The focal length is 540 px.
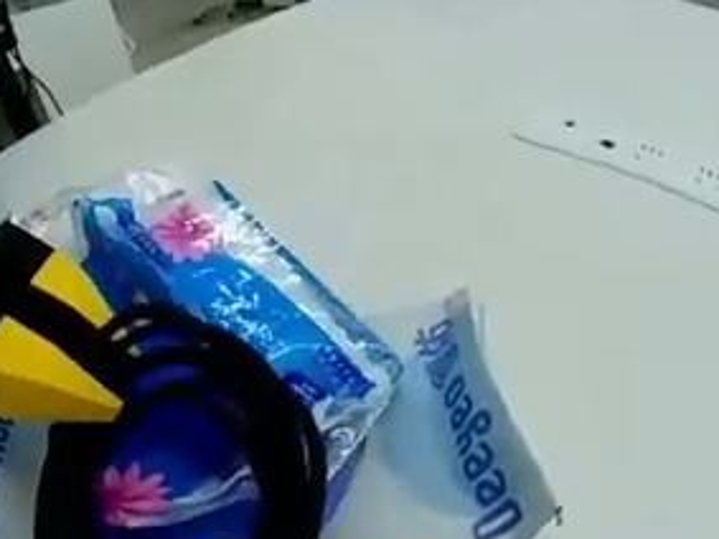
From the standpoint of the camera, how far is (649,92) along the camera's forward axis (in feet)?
1.22

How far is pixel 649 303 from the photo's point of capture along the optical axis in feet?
0.69

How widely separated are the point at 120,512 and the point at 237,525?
0.04m

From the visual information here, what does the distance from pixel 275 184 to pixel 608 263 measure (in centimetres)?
19.3

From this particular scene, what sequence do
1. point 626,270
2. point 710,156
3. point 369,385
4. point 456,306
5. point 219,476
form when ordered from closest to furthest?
point 219,476
point 369,385
point 456,306
point 626,270
point 710,156

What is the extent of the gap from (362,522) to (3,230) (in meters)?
0.15

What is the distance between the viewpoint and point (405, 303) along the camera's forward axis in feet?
0.74

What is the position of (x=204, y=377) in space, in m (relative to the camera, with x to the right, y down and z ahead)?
(-0.044, 0.031, 0.148)

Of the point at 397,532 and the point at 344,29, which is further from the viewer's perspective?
the point at 344,29

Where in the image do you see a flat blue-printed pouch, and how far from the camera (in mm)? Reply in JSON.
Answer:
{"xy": [476, 425], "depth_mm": 152}

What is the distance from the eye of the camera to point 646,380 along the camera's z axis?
0.595ft

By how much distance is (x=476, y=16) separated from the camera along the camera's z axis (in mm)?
567

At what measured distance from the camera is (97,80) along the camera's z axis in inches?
69.18

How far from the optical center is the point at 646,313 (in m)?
0.21

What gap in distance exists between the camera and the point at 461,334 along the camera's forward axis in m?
0.18

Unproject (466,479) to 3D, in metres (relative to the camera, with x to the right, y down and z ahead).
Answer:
(0.033, 0.060, 0.146)

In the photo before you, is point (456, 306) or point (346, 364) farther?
point (456, 306)

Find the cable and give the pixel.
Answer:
(184, 375)

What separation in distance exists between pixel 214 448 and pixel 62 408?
0.154 feet
